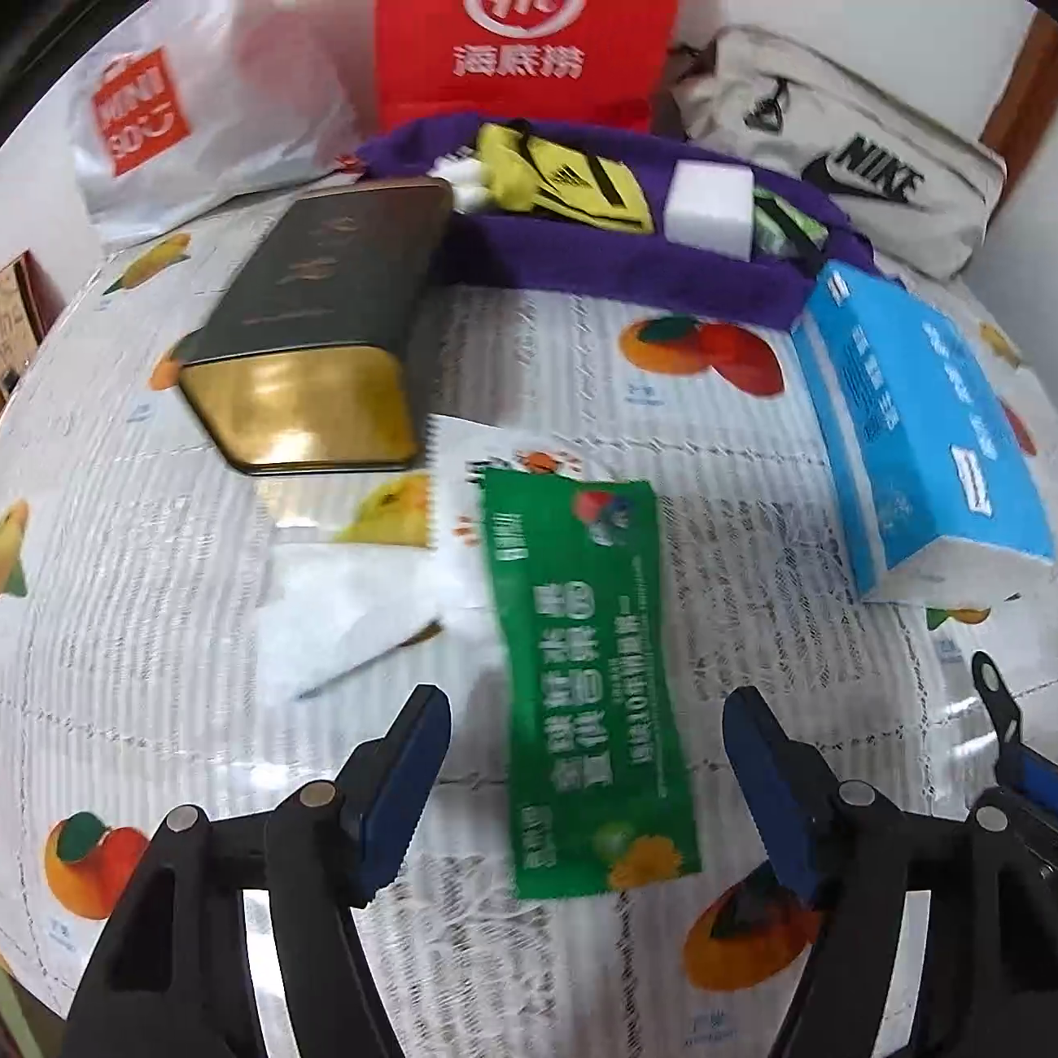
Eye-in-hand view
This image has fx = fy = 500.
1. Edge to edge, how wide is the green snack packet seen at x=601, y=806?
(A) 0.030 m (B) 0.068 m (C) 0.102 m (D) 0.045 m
(D)
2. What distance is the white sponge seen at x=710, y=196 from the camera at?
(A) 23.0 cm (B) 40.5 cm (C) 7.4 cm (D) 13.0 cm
(A)
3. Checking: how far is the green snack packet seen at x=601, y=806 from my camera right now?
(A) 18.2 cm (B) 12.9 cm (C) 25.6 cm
(B)
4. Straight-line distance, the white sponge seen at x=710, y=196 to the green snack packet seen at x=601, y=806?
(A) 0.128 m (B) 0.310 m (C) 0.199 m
(B)
